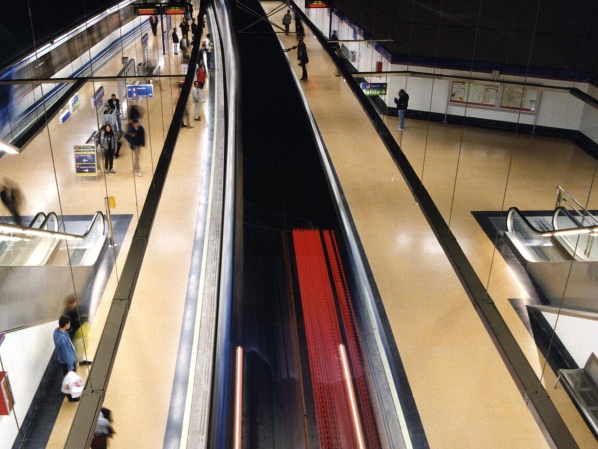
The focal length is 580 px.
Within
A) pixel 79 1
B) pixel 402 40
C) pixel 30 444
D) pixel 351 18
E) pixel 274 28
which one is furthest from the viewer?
pixel 274 28

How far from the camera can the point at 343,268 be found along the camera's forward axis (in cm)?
907

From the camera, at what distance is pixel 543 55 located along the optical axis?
46.7ft

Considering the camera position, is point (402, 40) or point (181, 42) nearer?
point (402, 40)

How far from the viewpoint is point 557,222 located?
9303mm

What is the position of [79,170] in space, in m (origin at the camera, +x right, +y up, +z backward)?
(-3.97, 0.97, -10.31)

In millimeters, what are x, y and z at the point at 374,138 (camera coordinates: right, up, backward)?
(1937, 2226, -15209)

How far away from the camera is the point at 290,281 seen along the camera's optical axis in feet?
28.5

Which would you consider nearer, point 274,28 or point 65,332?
point 65,332

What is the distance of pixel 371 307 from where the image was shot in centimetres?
831

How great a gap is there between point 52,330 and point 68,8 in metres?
4.41

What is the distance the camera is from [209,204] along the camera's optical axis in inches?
443

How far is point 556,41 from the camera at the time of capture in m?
13.8

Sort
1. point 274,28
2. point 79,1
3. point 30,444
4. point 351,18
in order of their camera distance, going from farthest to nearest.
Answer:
point 274,28, point 351,18, point 79,1, point 30,444

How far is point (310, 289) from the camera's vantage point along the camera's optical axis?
844cm

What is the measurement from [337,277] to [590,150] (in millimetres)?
8216

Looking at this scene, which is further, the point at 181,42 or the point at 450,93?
the point at 181,42

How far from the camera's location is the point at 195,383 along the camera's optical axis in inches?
265

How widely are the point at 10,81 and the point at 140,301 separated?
3788 mm

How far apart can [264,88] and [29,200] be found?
43.7ft

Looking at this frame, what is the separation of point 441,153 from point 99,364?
12.0 metres

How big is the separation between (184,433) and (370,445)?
193 cm

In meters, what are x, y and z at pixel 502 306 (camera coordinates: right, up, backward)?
(2.90, -1.17, -8.54)
